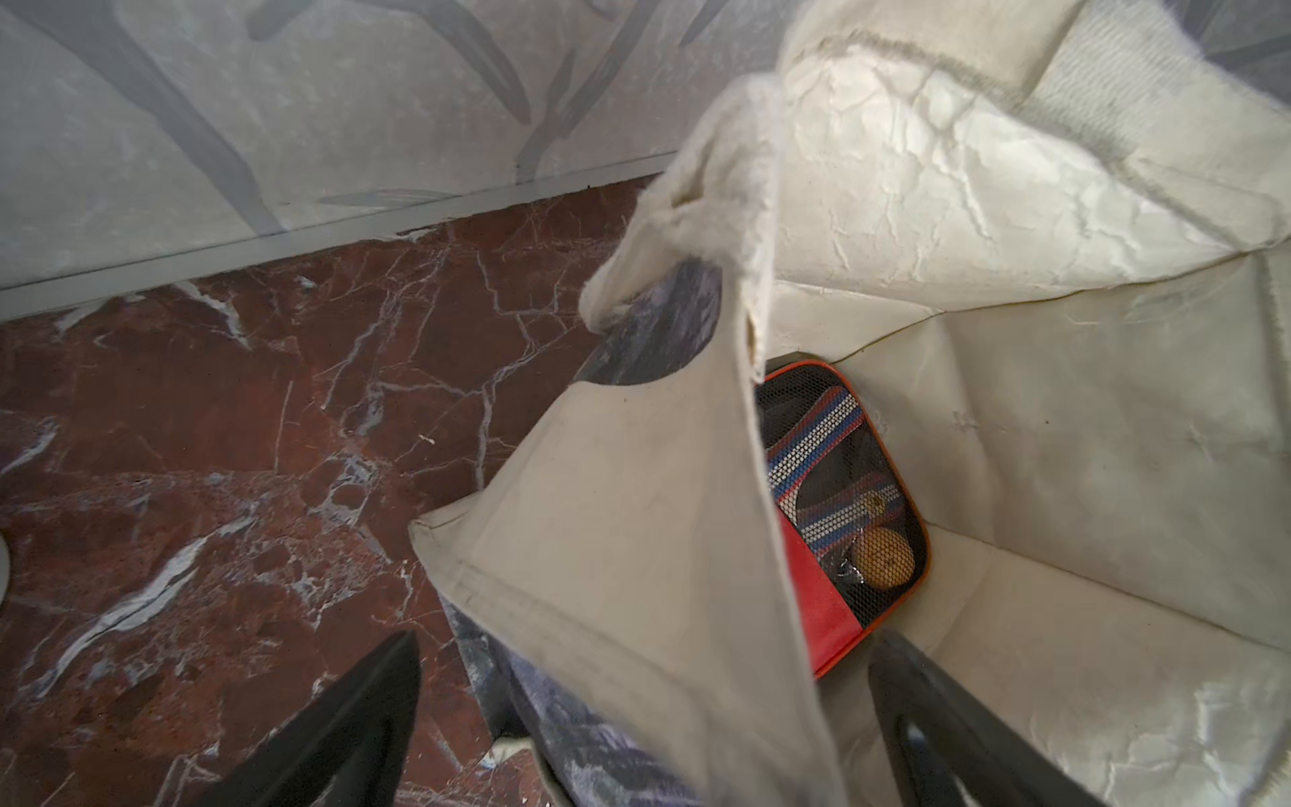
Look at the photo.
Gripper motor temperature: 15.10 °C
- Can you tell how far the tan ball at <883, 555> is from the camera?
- 0.31 m
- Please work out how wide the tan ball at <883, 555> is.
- 0.04 m
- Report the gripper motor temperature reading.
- The gripper motor temperature is 15.10 °C.
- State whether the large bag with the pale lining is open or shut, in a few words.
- It is open.
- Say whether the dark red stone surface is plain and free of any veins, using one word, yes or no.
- No
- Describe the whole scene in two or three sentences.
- A large bag with a creased, off-white lining stands open on a reddish-brown stone surface with pale veins. Inside it is a small black mesh and red case with orange trim, holding striped items and a round tan object. Behind the bag is a pale grey panel with darker branch-like markings, and two dark gripper fingers show at the bottom of the view.
